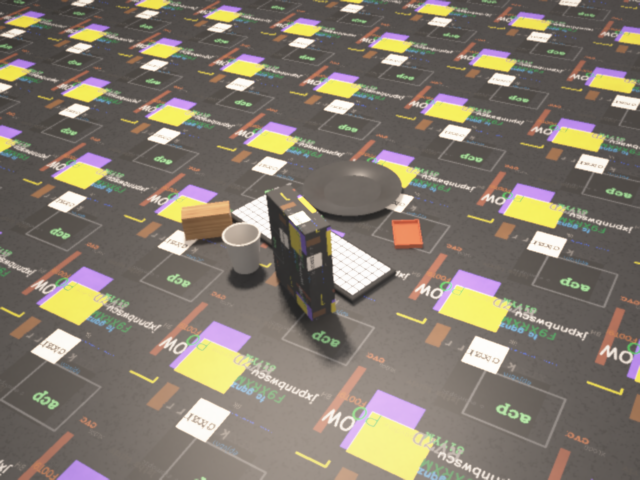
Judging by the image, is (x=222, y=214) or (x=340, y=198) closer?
(x=222, y=214)

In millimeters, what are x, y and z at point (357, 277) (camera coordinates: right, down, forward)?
(78, 78, 1475)

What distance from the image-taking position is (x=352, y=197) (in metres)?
1.732

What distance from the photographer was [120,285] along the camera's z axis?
5.006 feet

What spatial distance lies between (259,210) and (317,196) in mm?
150

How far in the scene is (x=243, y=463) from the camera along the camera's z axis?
3.779 ft

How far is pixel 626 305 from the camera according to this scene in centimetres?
138.7

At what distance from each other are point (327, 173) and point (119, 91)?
888mm

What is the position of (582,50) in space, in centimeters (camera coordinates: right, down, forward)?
(87.0, -62.8, 233.9)

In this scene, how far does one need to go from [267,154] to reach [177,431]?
3.005ft

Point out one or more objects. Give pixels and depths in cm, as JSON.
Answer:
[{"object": "tray", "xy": [406, 234], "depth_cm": 160.4}, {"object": "box", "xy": [302, 251], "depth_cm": 131.2}]

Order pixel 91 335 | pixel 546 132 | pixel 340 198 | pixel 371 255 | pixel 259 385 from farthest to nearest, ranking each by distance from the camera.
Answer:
1. pixel 546 132
2. pixel 340 198
3. pixel 371 255
4. pixel 91 335
5. pixel 259 385

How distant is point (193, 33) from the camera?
2665 millimetres

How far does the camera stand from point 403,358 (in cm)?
131.2

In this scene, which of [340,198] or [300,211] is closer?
[300,211]

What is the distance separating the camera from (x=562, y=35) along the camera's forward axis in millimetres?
2446

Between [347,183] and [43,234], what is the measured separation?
74.9 centimetres

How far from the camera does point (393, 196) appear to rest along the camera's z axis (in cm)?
170.7
